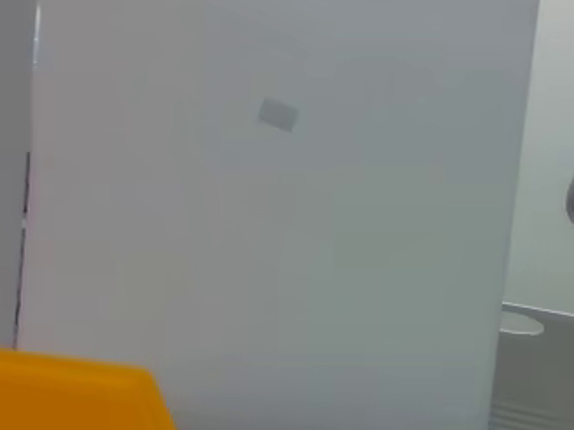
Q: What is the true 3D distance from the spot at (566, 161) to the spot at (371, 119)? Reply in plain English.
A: Estimated: 135.1 cm.
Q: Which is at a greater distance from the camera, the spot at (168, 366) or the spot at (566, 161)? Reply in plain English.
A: It would be the spot at (566, 161).
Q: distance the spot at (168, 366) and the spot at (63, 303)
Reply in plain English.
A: About 10.2 cm, straight-line.
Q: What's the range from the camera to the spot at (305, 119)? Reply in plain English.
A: Roughly 88.3 cm.
